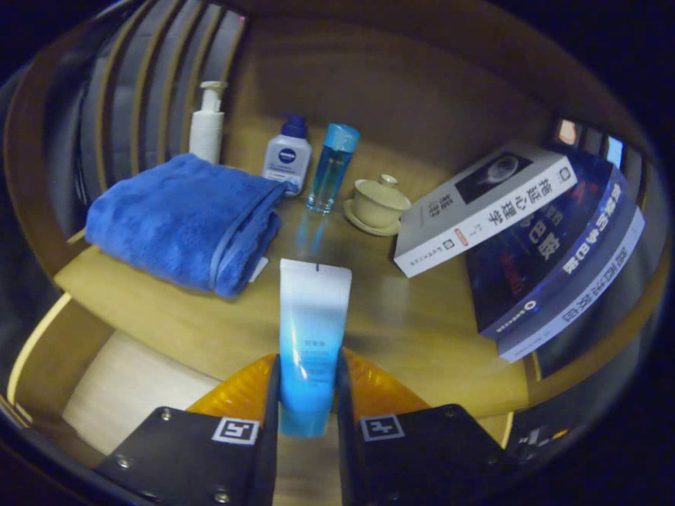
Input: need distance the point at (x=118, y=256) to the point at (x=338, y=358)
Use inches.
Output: 7.7 inches.
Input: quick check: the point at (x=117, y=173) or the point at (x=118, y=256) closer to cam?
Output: The point at (x=118, y=256).
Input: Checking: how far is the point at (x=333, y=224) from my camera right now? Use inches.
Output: 13.0 inches.
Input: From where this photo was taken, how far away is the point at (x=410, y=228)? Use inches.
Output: 12.3 inches.
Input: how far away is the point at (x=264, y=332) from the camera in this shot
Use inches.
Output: 6.8 inches.
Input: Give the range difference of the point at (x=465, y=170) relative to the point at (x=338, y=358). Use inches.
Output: 8.4 inches.
